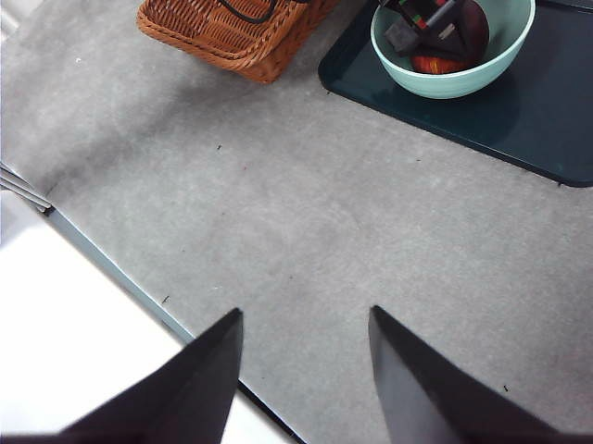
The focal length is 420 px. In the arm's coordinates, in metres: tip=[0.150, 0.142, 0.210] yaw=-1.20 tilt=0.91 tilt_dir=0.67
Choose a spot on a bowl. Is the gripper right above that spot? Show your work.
Bowl: pixel (445, 80)
Where the gripper would land: (403, 390)
Gap right in the picture ≈ 0.059 m
Gap up in the picture ≈ 0.202 m
Picture right, in the arm's axes = (cos(yaw), sin(yaw)) = (cos(-1.20), sin(-1.20)) = (0.362, -0.932)
Picture up, in the arm's axes = (-sin(yaw), cos(yaw)) = (0.932, 0.362)
Move = gap right × picture right + gap up × picture up = 0.059 × (0.362, -0.932) + 0.202 × (0.932, 0.362) = (0.210, 0.018) m
New position = tip + move = (0.150, 0.142) + (0.210, 0.018) = (0.360, 0.160) m
Distance to move = √(0.210² + 0.018²) = 0.211 m
Lined up (within 0.02 m)? 0.211 ≥ 0.02, so no
